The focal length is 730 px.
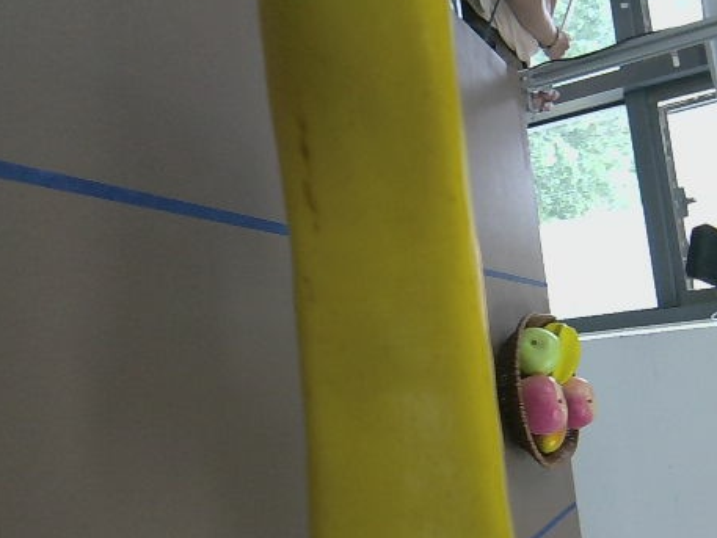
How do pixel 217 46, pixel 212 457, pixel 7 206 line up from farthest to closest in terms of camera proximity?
pixel 217 46 → pixel 212 457 → pixel 7 206

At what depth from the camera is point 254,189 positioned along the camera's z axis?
0.601 meters

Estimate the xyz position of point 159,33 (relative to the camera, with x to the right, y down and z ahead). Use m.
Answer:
(-0.142, -0.168, 0.531)

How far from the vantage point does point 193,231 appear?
0.528 meters

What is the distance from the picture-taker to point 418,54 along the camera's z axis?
0.446ft

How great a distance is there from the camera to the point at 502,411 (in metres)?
1.034

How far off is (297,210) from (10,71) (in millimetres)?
348

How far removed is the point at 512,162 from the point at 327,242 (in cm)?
116.7

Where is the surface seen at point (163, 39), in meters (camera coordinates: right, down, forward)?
(-0.140, -0.165, 0.535)

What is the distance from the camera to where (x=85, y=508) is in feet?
1.345

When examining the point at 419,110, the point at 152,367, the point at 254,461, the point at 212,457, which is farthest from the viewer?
the point at 254,461

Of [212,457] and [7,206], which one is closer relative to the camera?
[7,206]

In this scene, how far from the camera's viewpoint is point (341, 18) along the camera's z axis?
135 millimetres

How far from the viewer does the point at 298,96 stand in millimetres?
138

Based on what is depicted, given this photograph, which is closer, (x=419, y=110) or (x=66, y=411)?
(x=419, y=110)

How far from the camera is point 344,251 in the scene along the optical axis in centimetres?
13.4

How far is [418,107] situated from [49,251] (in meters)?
0.341

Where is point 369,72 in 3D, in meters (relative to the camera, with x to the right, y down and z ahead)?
(0.002, -0.036, 0.134)

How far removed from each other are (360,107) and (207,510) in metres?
0.421

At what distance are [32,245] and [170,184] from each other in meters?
0.125

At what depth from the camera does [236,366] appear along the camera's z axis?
0.544 m

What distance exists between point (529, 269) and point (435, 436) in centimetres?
116.3

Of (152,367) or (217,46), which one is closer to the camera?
(152,367)
